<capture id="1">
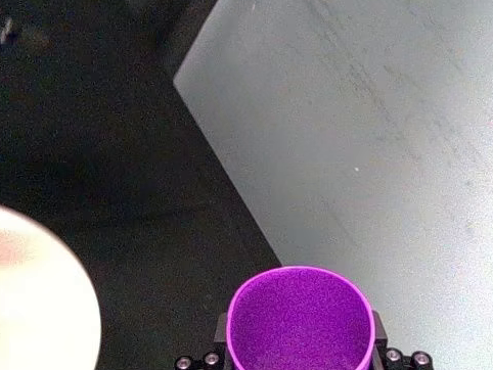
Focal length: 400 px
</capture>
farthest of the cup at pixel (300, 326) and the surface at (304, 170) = surface at (304, 170)
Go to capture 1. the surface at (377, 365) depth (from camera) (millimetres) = 136
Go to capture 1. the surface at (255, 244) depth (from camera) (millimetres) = 469
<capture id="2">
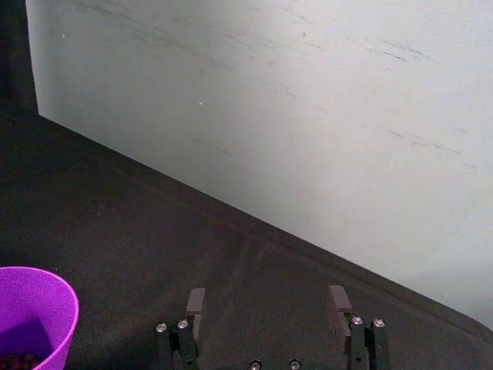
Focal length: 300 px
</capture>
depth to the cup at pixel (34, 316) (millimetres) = 170
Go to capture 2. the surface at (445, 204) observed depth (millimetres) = 613
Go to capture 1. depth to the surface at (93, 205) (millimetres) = 371
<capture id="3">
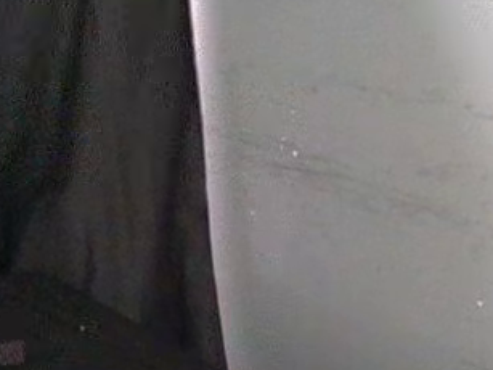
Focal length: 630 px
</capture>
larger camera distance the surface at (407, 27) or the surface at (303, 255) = surface at (303, 255)
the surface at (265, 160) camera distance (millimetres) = 987
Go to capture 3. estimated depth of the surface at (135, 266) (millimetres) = 1041
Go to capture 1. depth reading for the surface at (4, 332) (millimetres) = 247
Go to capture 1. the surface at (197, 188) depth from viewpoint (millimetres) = 468
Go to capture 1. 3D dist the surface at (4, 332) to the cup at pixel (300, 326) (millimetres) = 187
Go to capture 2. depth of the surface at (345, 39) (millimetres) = 566
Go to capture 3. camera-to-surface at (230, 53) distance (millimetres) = 999
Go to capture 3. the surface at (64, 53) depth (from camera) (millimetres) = 941
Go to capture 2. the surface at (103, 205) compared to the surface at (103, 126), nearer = surface at (103, 205)
